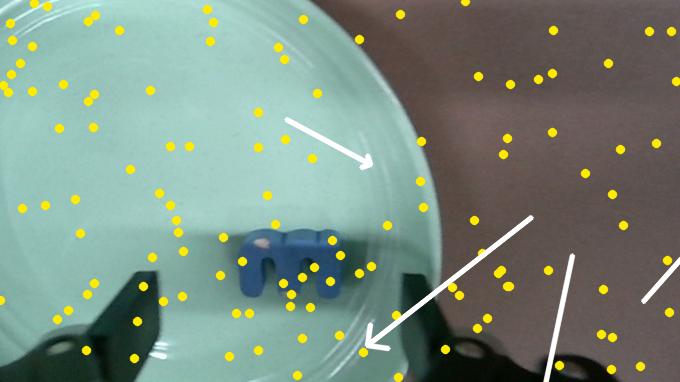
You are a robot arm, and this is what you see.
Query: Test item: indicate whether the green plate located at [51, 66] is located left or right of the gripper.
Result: left
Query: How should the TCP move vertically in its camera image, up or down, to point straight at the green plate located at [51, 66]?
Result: up
